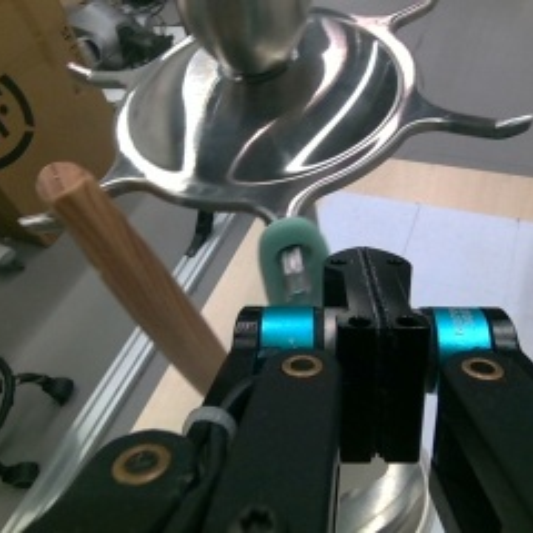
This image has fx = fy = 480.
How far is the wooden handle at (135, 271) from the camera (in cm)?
13.7
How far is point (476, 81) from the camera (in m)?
1.875
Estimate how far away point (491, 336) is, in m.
0.088
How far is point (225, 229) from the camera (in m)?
1.500
